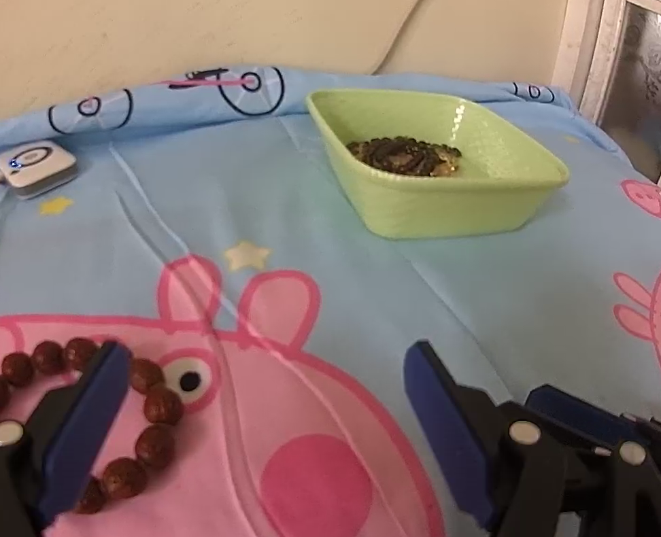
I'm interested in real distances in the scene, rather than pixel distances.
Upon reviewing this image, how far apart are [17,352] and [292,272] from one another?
15.4 centimetres

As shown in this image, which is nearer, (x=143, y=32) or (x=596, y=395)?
(x=596, y=395)

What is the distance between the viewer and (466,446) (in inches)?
3.17

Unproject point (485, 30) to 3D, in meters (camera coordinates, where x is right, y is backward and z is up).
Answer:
(0.232, -0.497, 0.326)

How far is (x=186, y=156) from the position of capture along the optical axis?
0.330 metres

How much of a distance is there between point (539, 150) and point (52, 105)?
17.52 inches

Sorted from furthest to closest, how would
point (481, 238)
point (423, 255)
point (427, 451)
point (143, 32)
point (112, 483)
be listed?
point (143, 32) → point (481, 238) → point (423, 255) → point (427, 451) → point (112, 483)

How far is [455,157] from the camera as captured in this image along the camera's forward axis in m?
0.379

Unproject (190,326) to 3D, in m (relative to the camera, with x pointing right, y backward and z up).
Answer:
(-0.069, -0.199, -0.029)

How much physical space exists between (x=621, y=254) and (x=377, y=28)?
0.354 meters

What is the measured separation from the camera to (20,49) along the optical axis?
27.0 cm

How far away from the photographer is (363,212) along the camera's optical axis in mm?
272

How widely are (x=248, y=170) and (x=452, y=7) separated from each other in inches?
14.54

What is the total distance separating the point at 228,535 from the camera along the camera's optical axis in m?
0.127

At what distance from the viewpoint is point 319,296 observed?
226 mm

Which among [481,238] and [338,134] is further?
[338,134]

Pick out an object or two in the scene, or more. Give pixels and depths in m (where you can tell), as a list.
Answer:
- pale green plastic basket [456,216]: 0.263 m
- blue cartoon-pig sheet [497,290]: 0.247 m
- brown wooden bead bracelet [149,406]

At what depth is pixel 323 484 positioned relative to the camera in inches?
5.86
